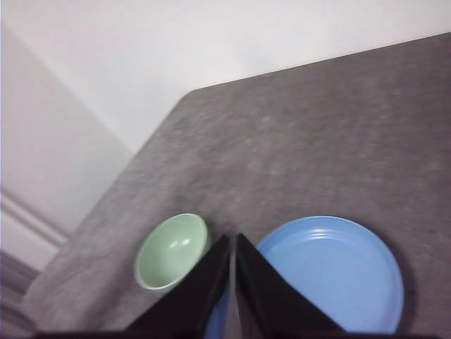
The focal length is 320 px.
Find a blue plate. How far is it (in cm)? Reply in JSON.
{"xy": [337, 263], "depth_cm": 40.7}
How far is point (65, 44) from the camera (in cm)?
110.0
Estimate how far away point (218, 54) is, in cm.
88.8
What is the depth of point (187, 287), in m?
0.084
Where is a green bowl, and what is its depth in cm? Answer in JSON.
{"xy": [176, 245], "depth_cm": 59.0}
